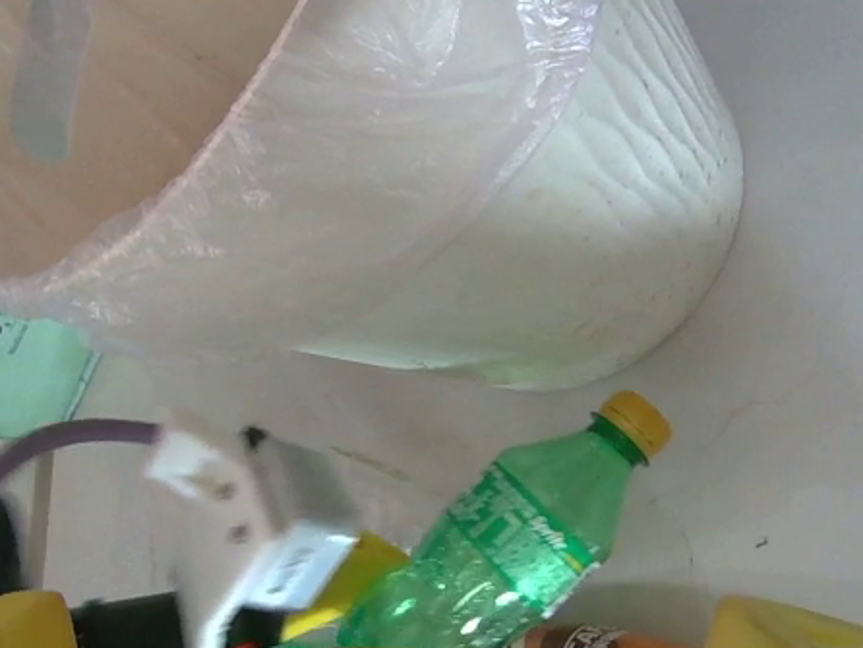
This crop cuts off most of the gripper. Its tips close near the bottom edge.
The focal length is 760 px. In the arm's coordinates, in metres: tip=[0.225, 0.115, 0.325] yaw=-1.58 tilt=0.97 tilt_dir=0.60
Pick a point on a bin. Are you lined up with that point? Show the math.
Bin: at (577, 244)
Spot straight below the gripper: (853, 591)
Offset right in the image ≈ -0.051 m
Offset up in the image ≈ 0.129 m
Image right, in the arm's axes = (cos(yaw), sin(yaw)) = (cos(-1.58), sin(-1.58)) = (-0.009, -1.000)
Image up, in the arm's axes = (-sin(yaw), cos(yaw)) = (1.000, -0.009)
Move = offset right × image right + offset up × image up = -0.051 × (-0.009, -1.000) + 0.129 × (1.000, -0.009) = (0.129, 0.050) m
Goal = tip + move = (0.225, 0.115) + (0.129, 0.050) = (0.354, 0.165) m
Length of the move = √(0.129² + 0.050²) = 0.138 m
Lined up (within 0.02 m)? 0.138 ≥ 0.02, so no
